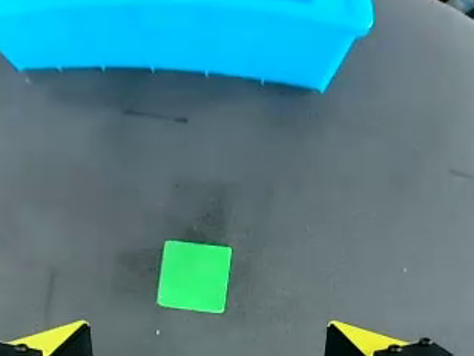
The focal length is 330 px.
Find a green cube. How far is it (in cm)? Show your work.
Location: (195, 275)
Edge pixels: (160, 272), (229, 281)
Size in pixels = sqrt((229 - 160)^2 + (281 - 272)^2) = 70 px
Physical size ≈ 2.9 cm
Distance from the camera = focal length * physical size / size in pixels = 330 * 2.9 / 70 = 13.7 cm
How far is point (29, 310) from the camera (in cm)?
15.9
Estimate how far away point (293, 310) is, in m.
0.160
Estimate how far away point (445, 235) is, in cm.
16.6
